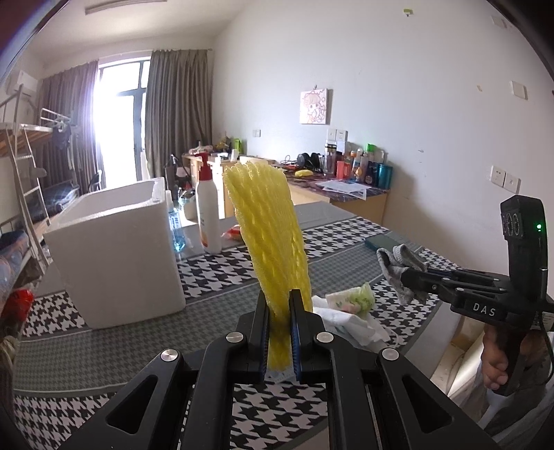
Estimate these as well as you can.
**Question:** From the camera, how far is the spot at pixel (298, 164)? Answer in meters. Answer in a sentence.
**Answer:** The estimated depth of the spot at pixel (298, 164) from the camera is 1.48 metres.

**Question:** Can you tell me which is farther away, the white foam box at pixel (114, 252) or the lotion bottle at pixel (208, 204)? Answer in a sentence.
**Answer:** Between the white foam box at pixel (114, 252) and the lotion bottle at pixel (208, 204), the object deeper in the scene is the lotion bottle.

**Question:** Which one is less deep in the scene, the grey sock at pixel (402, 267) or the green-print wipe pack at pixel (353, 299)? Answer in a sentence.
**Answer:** Depth-wise, of the grey sock at pixel (402, 267) and the green-print wipe pack at pixel (353, 299), the nearer is the grey sock.

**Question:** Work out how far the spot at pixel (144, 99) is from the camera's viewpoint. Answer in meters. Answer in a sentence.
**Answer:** The estimated depth of the spot at pixel (144, 99) from the camera is 2.49 metres.

